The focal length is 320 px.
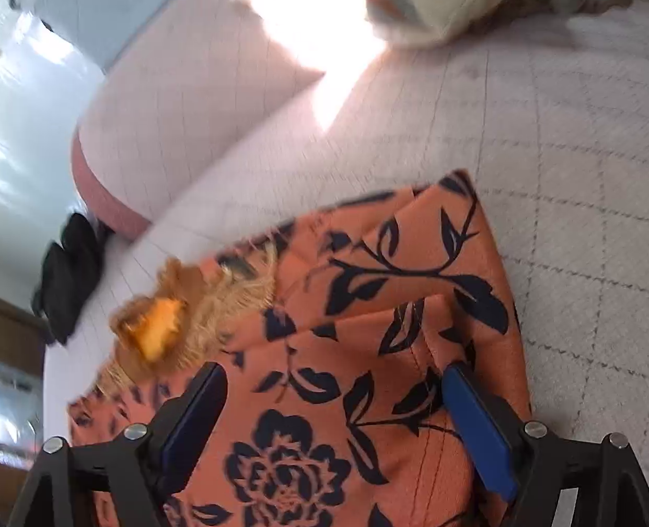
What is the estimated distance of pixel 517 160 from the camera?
150 mm

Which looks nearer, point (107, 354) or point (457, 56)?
point (457, 56)

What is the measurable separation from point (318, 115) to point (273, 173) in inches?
2.83

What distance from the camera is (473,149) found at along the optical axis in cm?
17.1

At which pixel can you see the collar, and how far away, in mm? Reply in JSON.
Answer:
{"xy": [159, 326], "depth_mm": 264}

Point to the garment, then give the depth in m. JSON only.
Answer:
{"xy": [377, 274], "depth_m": 0.145}

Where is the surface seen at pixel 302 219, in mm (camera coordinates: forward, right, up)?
(209, -14, 29)

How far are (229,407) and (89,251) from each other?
18.70 inches

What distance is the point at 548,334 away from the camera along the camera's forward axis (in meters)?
0.11

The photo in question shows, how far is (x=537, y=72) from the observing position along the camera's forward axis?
159 millimetres

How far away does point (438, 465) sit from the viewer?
9.2 centimetres

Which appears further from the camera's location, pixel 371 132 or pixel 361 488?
pixel 371 132

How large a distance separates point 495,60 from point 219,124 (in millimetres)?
320

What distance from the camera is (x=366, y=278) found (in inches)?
5.85

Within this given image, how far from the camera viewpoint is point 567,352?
102 mm

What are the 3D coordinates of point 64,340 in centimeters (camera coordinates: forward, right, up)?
(48.3, -52.1, -14.7)

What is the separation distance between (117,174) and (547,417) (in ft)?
1.76

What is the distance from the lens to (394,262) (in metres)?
0.14

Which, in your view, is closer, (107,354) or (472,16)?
(472,16)
